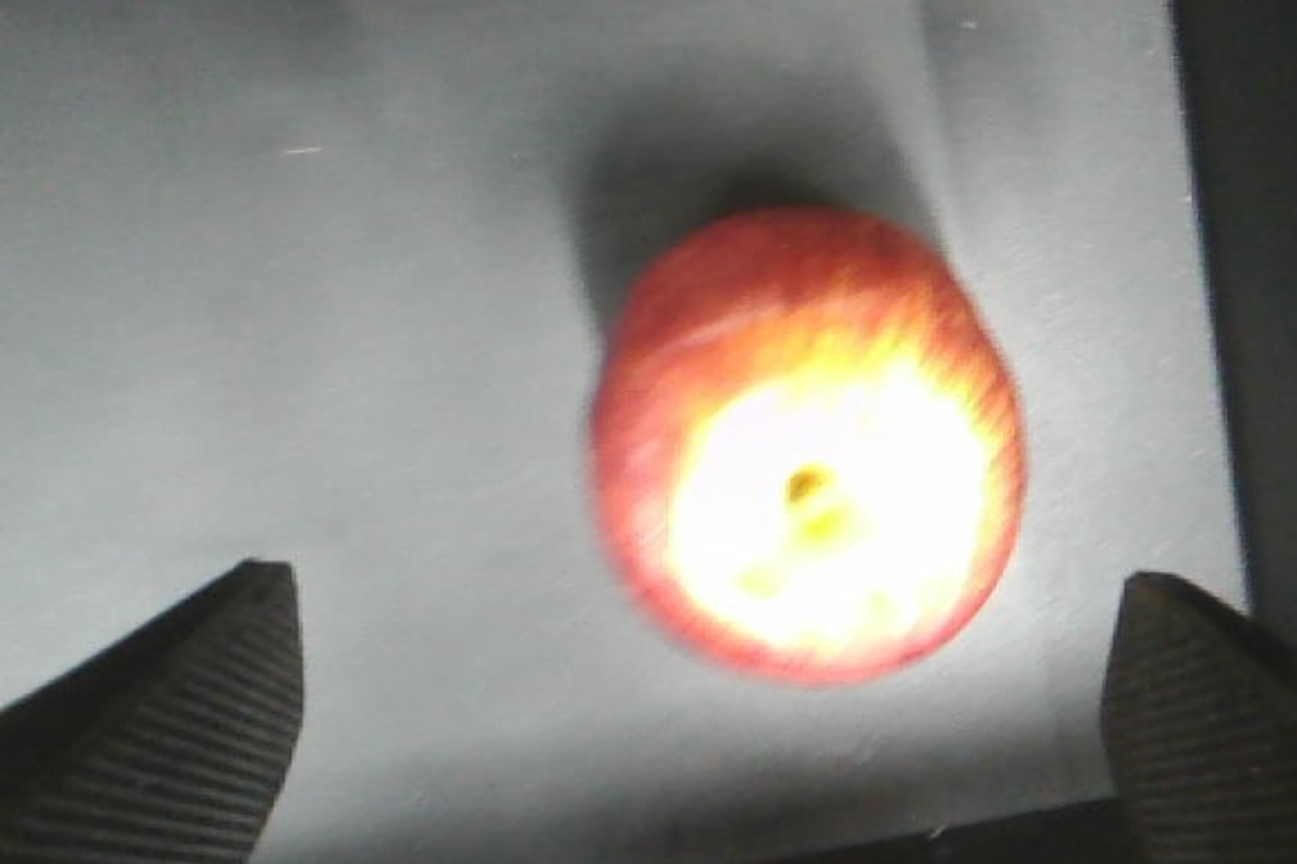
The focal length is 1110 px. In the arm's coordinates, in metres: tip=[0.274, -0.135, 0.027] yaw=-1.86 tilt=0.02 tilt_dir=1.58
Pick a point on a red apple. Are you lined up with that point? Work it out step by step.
Red apple: pixel (808, 440)
Going straight down, the gripper lands at: (737, 451)
Offset right in the picture ≈ 0.011 m
Offset up in the picture ≈ 0.002 m
Picture right, in the arm's axes = (cos(yaw), sin(yaw)) = (cos(-1.86), sin(-1.86)) = (-0.285, -0.958)
Picture up, in the arm's axes = (-sin(yaw), cos(yaw)) = (0.958, -0.285)
Move = offset right · picture right + offset up · picture up = 0.011 · (-0.285, -0.958) + 0.002 · (0.958, -0.285) = (-0.001, -0.011) m
Target = tip + move = (0.274, -0.135) + (-0.001, -0.011) = (0.273, -0.146) m
Length of the move = √((-0.001)² + (-0.011)²) = 0.011 m
Lined up (within 0.02 m)? 0.011 < 0.02, so yes
